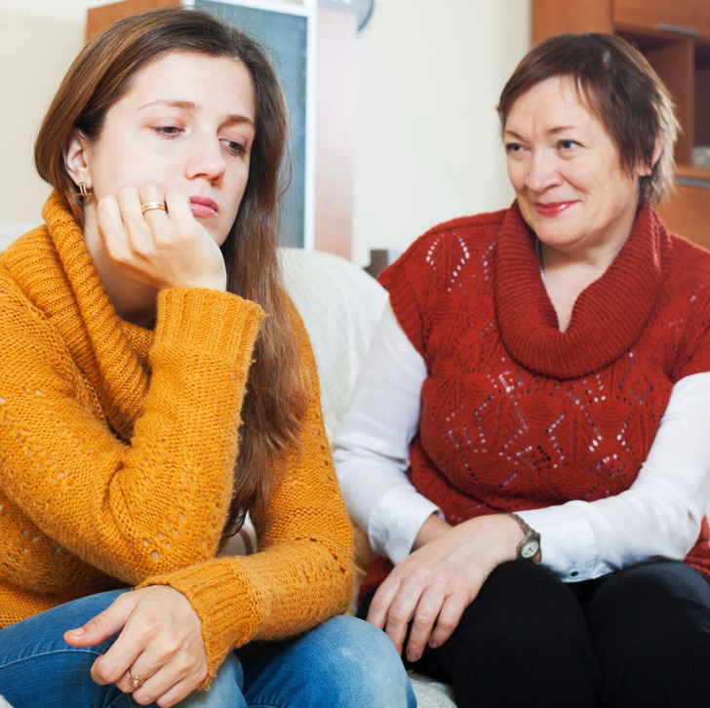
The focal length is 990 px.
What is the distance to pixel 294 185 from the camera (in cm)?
243

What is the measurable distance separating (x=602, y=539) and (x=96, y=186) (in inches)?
29.2

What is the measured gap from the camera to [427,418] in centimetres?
142

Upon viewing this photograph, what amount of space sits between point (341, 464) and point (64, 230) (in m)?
0.59

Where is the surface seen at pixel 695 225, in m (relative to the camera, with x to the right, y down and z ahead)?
(1.09, -0.41, 3.16)

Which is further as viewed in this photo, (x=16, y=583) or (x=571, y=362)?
(x=571, y=362)

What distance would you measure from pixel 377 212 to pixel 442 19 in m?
0.64

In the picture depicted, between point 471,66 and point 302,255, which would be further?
point 471,66

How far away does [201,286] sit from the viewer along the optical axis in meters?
1.00

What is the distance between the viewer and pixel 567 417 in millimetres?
1342

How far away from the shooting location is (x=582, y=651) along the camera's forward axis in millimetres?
1069

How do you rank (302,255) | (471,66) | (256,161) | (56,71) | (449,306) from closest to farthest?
1. (256,161)
2. (449,306)
3. (302,255)
4. (56,71)
5. (471,66)

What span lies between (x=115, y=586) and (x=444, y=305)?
0.63 meters

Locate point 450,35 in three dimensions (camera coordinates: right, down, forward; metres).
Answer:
(0.30, -1.00, 3.10)

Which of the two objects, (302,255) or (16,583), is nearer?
(16,583)

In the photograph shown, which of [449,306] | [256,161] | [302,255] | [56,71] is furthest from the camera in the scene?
[56,71]

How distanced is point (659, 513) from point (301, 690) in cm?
57

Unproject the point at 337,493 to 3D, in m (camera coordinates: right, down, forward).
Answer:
(-0.02, 0.16, 1.12)

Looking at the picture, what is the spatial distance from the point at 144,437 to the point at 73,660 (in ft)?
0.66

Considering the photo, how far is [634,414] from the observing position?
133 cm

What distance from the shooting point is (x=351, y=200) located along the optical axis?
8.33 ft

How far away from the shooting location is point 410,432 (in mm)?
1481

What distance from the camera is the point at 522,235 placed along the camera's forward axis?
145 centimetres
